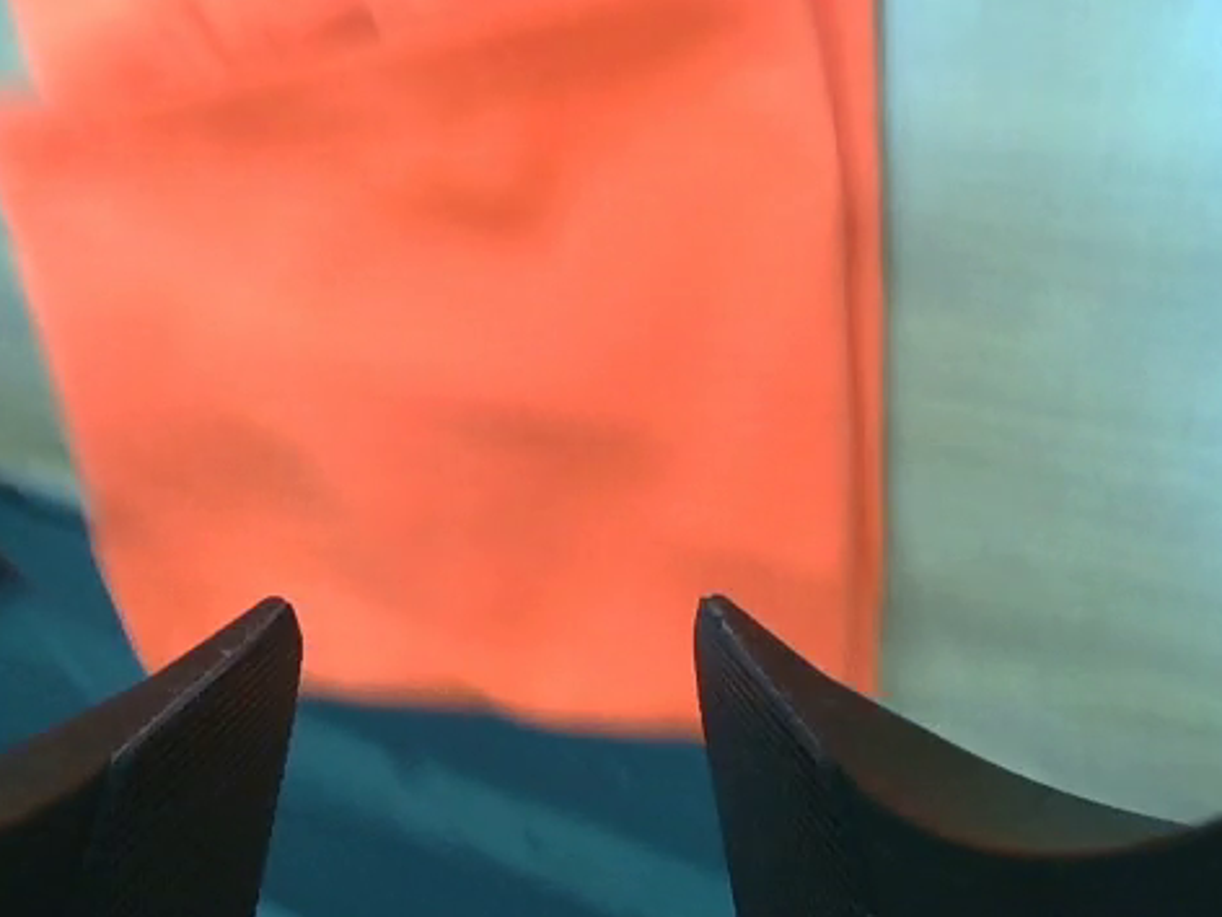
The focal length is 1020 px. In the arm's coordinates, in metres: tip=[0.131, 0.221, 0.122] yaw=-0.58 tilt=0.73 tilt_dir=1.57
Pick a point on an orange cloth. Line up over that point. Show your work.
Orange cloth: at (454, 327)
Going straight down, the gripper lands at: (706, 460)
Error right in the image ≈ -0.067 m
Error up in the image ≈ 0.029 m
Image right, in the arm's axes = (cos(yaw), sin(yaw)) = (cos(-0.58), sin(-0.58)) = (0.836, -0.548)
Image up, in the arm's axes = (-sin(yaw), cos(yaw)) = (0.548, 0.836)
Move = error right * image right + error up * image up = -0.067 * (0.836, -0.548) + 0.029 * (0.548, 0.836) = (-0.040, 0.061) m
Goal = tip + move = (0.131, 0.221) + (-0.040, 0.061) = (0.091, 0.282) m
Length of the move = sqrt((-0.040)^2 + 0.061^2) = 0.073 m
Lined up before the move (within 0.02 m)? 0.073 >= 0.02, so no
